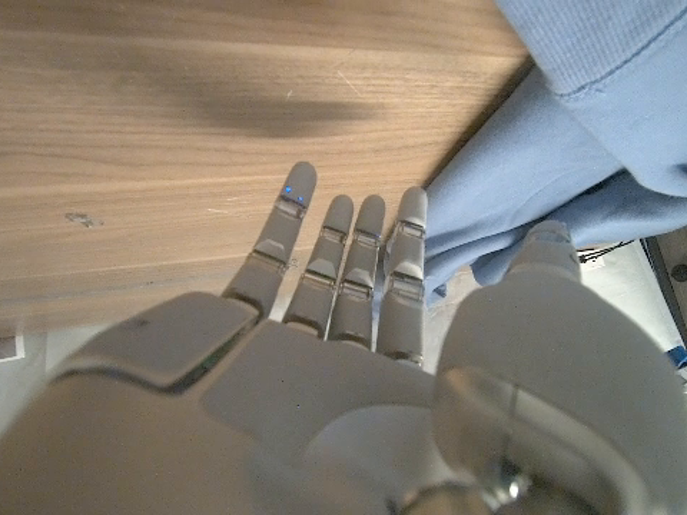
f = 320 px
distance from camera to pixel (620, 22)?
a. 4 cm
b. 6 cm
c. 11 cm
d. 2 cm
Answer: c
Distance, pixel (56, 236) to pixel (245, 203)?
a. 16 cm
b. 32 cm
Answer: a
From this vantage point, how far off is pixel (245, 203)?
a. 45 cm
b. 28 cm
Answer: b
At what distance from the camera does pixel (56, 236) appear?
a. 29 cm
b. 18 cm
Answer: a
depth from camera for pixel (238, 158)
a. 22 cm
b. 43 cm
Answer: a
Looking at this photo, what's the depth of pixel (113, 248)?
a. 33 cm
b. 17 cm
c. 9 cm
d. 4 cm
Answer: a
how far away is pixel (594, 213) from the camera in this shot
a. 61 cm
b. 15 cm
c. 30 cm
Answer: c
